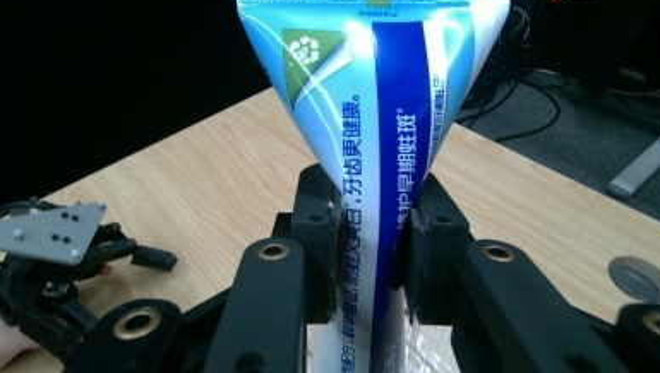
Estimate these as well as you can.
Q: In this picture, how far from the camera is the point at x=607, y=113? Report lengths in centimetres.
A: 153.7 centimetres.
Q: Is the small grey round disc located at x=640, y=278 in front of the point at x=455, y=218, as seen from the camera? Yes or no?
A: No.
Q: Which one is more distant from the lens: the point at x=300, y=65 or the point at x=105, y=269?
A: The point at x=105, y=269.
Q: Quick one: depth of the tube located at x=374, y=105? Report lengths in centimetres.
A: 7.9 centimetres.
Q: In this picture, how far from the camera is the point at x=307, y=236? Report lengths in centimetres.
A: 7.8 centimetres.
